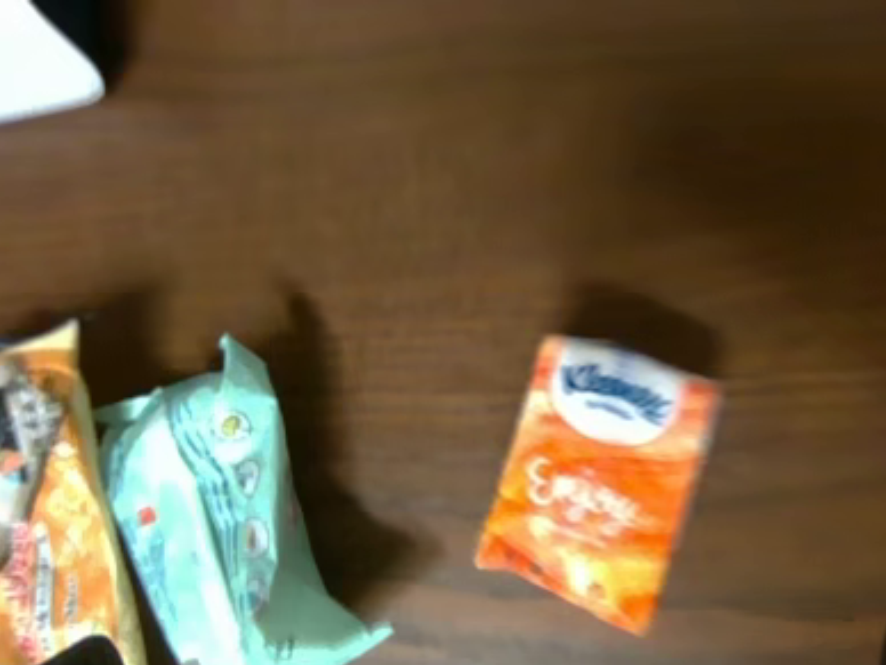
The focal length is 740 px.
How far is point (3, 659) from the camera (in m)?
0.239
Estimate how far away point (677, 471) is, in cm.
20.6
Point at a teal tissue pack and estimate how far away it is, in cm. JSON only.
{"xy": [263, 636], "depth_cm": 20.8}
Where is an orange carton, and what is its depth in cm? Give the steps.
Position in the image: (608, 449)
Opposite edges: (560, 595), (637, 355)
Span in the image = √((637 − 560)² + (595 − 355)²) = 252 px
Real span ≈ 7.2 cm
Depth = focal length × real span ÷ span in the image = 740 × 7.2 ÷ 252 = 21.1 cm
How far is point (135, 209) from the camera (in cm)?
27.5
